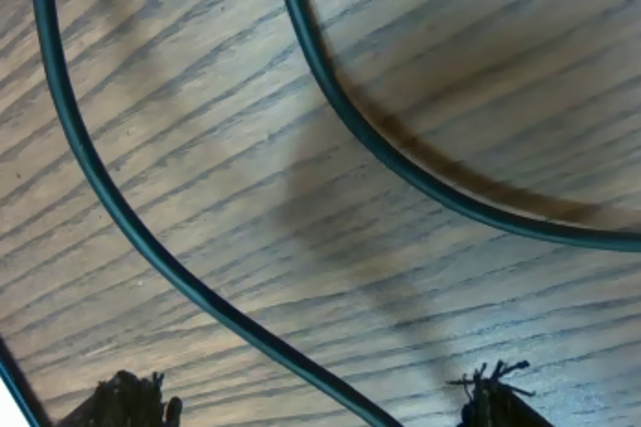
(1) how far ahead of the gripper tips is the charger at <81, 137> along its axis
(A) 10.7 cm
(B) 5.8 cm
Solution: (B)
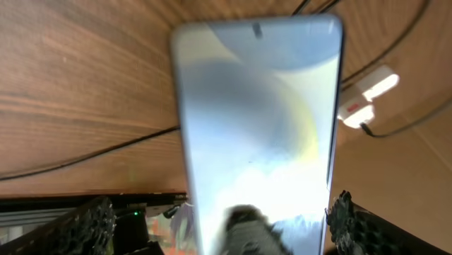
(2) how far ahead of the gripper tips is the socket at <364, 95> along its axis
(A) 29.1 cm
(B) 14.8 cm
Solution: (A)
